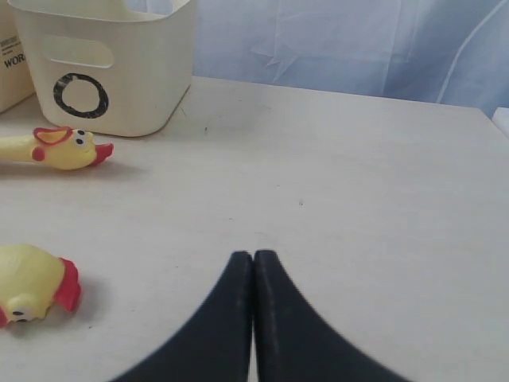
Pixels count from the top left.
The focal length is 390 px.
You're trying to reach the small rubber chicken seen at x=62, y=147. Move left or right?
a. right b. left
b
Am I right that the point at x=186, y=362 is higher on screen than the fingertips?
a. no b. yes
a
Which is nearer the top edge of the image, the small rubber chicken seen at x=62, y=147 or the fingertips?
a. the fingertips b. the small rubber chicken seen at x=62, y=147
b
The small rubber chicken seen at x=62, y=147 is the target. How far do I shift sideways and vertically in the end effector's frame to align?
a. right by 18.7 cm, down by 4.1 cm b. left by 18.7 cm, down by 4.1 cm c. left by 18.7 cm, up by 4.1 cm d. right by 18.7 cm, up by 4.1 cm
b
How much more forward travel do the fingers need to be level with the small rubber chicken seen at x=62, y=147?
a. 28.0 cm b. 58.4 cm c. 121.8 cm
a
